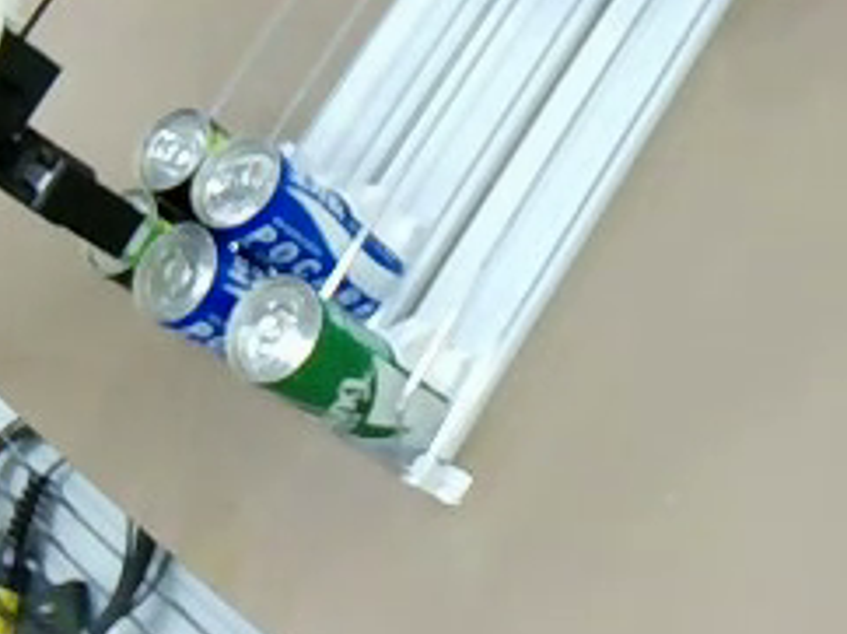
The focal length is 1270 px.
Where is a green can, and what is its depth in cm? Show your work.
Position in the image: (292, 345)
Endpoints: (312, 412), (361, 323)
Span in pixels = √((361 − 312)² + (412 − 323)²) = 102 px
Physical span ≈ 4.8 cm
Depth = focal length × physical span / span in pixels = 1270 × 4.8 / 102 = 59.8 cm
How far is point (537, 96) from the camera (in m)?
0.735
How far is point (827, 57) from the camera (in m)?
0.680
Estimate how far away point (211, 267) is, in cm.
59.8
